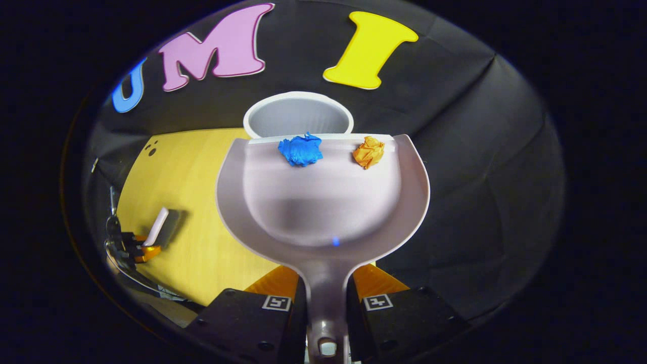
How do the spot at pixel x=450, y=176 and the spot at pixel x=321, y=240 compare, which is closer to the camera?
the spot at pixel x=321, y=240
The spot at pixel x=363, y=212 vs the spot at pixel x=251, y=93: is the first one nearer the camera?
yep
need distance the spot at pixel x=363, y=212 to the spot at pixel x=209, y=218
Give it in metres.
roughly 0.435 m
how far past the spot at pixel x=397, y=228 is the spot at pixel x=234, y=162, depth-wise
Give it in metres.
roughly 0.029 m
what depth is the spot at pixel x=209, y=218 at
Give it in metres.
roughly 0.374 m
How far would I have to move to get from the spot at pixel x=251, y=93 to the spot at pixel x=397, y=228 in a straight line? Give it in metres.
roughly 0.486 m
